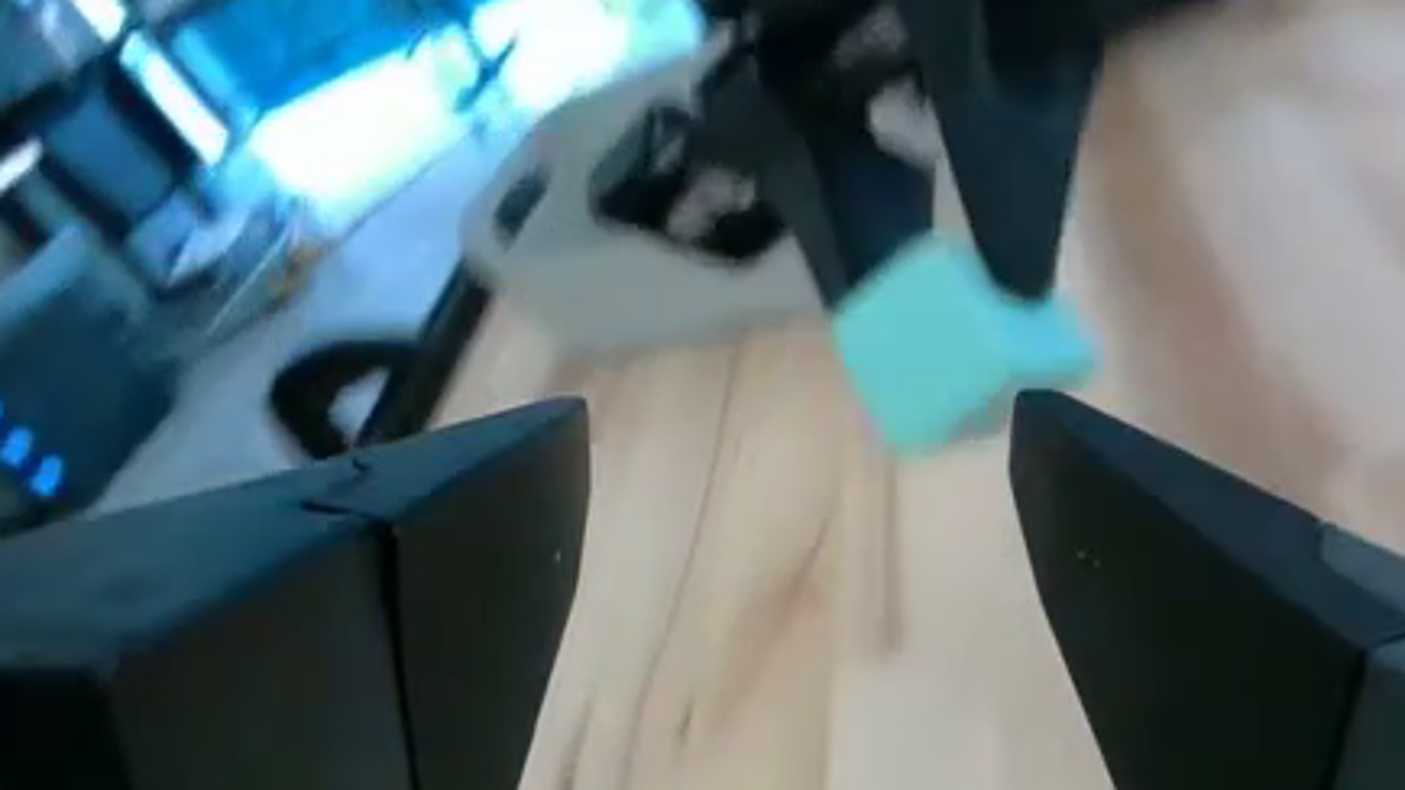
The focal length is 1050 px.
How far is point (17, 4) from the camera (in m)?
3.699
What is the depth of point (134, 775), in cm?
3.8
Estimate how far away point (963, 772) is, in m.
0.244
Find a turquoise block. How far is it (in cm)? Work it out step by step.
Location: (953, 344)
Endpoints: (857, 385), (1020, 300)
Apparent size = sqrt((1020 - 857)^2 + (385 - 300)^2) = 184 px
True size ≈ 3.2 cm
Distance = focal length * true size / apparent size = 1050 * 3.2 / 184 = 18.3 cm
